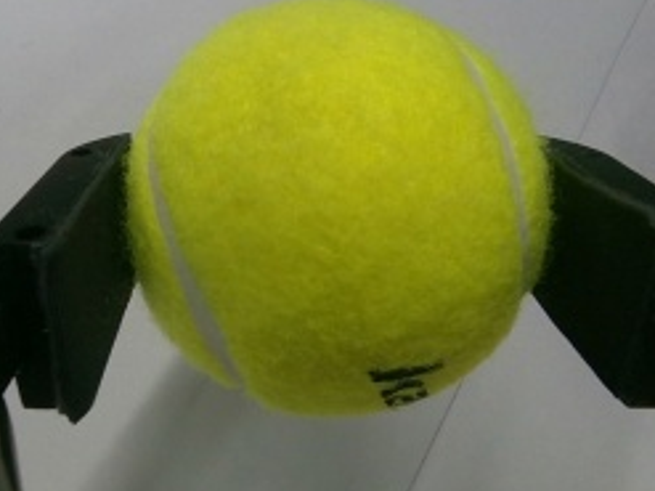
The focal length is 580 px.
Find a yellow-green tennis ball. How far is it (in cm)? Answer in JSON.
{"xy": [340, 179], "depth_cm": 7.5}
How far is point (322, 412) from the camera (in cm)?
9.0
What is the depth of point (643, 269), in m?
0.08
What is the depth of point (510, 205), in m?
0.08
